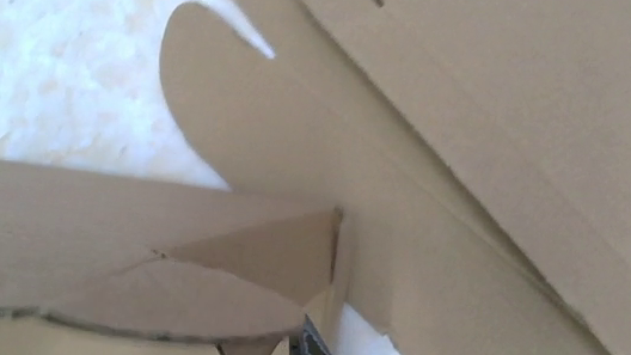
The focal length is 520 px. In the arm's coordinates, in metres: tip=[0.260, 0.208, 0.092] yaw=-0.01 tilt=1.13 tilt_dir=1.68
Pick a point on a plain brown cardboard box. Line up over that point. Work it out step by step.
Plain brown cardboard box: pixel (447, 291)
Going straight down, the gripper lands at: (328, 344)
Error right in the image ≈ 0.051 m
Error up in the image ≈ 0.021 m
Image right, in the arm's axes = (cos(yaw), sin(yaw)) = (cos(-0.01), sin(-0.01)) = (1.000, -0.010)
Image up, in the arm's axes = (-sin(yaw), cos(yaw)) = (0.010, 1.000)
Move = error right · image right + error up · image up = 0.051 · (1.000, -0.010) + 0.021 · (0.010, 1.000) = (0.051, 0.020) m
Target = tip + move = (0.260, 0.208) + (0.051, 0.020) = (0.311, 0.228) m
Length of the move = √(0.051² + 0.020²) = 0.055 m
Lined up before the move (within 0.02 m)? 0.055 ≥ 0.02, so no
